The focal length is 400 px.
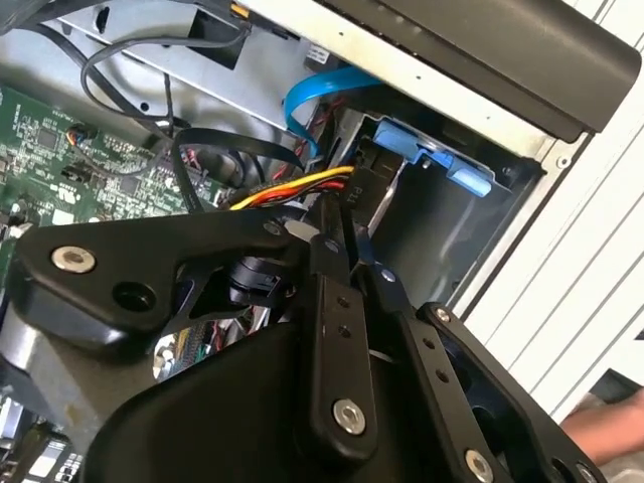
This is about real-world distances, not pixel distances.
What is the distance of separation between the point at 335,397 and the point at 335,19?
10.7cm

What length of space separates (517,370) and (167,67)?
39.2 cm

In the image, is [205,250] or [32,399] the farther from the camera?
[205,250]

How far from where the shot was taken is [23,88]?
0.270m

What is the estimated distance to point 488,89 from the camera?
0.128m

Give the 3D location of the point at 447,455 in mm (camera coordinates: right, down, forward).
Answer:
(21, 36, 66)

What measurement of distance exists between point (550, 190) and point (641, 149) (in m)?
0.240

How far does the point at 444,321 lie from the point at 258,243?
2.26 inches

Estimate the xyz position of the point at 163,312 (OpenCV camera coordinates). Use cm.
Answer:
(-2.8, 1.3, 7.1)

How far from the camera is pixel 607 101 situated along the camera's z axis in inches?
5.13

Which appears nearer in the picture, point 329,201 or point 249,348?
point 249,348

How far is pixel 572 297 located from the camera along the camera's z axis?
0.357 metres

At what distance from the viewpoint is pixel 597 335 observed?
37.6cm

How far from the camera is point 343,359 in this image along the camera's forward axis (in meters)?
0.077

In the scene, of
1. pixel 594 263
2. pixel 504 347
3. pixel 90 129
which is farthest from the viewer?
pixel 504 347

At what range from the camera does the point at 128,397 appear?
6.3cm

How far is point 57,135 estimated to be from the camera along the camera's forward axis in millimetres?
272

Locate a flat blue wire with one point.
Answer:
(322, 84)
